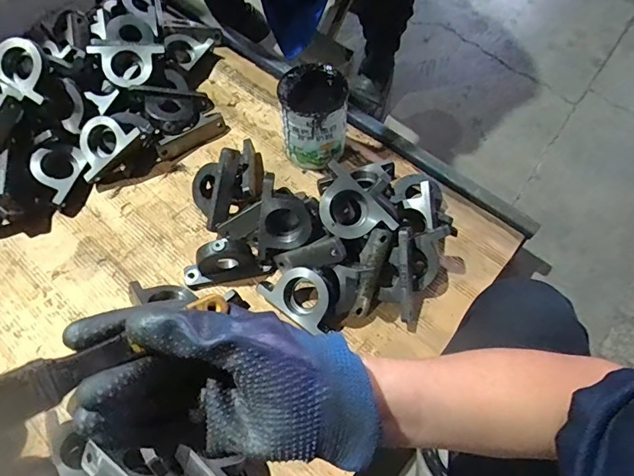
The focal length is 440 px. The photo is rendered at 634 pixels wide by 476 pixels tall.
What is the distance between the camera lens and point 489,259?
2.666 ft

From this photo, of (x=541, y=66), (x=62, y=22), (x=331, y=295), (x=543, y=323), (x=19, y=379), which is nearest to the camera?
(x=19, y=379)

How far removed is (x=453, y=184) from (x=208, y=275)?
0.523 metres

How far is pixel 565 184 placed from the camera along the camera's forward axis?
109.2cm

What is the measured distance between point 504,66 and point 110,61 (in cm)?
101.4

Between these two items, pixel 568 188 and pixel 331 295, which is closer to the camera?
pixel 331 295

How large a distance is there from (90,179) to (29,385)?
738 millimetres

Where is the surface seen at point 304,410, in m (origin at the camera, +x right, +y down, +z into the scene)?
(-0.007, 0.093, 0.236)

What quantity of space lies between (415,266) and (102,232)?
584mm

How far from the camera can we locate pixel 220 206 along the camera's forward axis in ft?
2.605

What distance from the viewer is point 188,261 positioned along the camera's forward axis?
794 millimetres

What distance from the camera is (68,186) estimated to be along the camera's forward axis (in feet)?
2.746

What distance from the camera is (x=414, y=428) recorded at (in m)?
0.272

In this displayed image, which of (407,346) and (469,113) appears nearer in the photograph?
(407,346)

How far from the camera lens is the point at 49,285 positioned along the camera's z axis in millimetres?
778

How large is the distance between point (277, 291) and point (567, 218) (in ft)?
2.385

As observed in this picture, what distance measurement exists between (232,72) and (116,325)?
903 millimetres

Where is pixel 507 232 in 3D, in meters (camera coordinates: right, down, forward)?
(0.373, -0.010, 0.857)

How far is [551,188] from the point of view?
1093mm

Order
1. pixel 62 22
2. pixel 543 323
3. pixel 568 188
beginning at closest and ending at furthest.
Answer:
pixel 543 323 → pixel 62 22 → pixel 568 188

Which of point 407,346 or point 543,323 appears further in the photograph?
point 407,346

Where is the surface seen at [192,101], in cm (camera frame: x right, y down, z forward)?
(-25.8, -28.2, 90.5)

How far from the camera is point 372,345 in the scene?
0.722 metres
